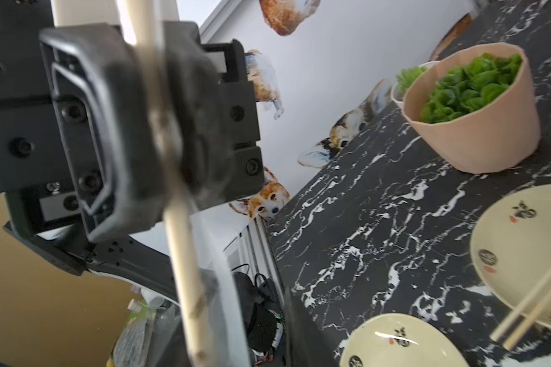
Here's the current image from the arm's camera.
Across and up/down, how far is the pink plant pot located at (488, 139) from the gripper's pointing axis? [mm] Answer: 291 mm to the right and 41 mm down.
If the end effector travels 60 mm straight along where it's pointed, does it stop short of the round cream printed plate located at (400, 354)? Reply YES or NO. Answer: YES.
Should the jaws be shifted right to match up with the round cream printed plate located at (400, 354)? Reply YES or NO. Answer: YES.
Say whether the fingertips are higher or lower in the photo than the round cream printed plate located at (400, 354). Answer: Higher.
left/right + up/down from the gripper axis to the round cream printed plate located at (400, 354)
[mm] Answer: 182 mm to the right and 253 mm down.
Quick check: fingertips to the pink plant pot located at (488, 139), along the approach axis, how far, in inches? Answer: 9.4 in.
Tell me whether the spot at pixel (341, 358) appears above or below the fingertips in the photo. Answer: Below.
